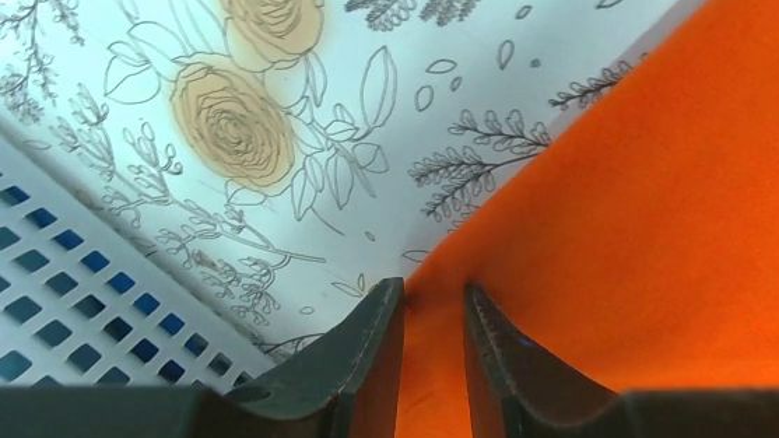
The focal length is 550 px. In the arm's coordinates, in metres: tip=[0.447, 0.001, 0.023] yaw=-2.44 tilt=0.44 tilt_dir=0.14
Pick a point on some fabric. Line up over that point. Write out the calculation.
Fabric: pixel (697, 237)
Going straight down, the gripper lands at: (433, 291)
Error right in the image ~ 0.059 m
Error up in the image ~ 0.033 m
Image right, in the arm's axes = (cos(yaw), sin(yaw)) = (cos(-2.44), sin(-2.44)) = (-0.764, -0.645)
Image up, in the arm's axes = (-sin(yaw), cos(yaw)) = (0.645, -0.764)
Move = error right * image right + error up * image up = 0.059 * (-0.764, -0.645) + 0.033 * (0.645, -0.764) = (-0.024, -0.063) m
Goal = tip + move = (0.447, 0.001) + (-0.024, -0.063) = (0.423, -0.062) m
Distance to move = sqrt((-0.024)**2 + (-0.063)**2) = 0.067 m
Lined up before moving (within 0.02 m)? 0.067 >= 0.02, so no
